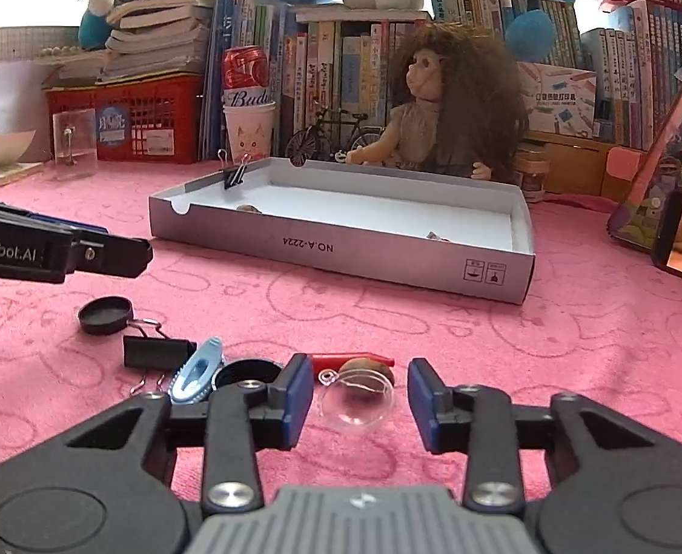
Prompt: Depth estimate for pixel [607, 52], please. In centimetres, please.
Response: About 50.3 cm.

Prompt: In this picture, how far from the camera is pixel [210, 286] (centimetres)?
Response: 28.9 cm or so.

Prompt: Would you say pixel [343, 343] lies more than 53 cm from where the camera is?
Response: no

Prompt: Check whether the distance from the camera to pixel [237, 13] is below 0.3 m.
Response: no

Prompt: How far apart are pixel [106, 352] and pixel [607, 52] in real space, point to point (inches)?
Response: I get 26.7 in.

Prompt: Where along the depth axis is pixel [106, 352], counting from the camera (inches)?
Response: Its depth is about 8.4 in.

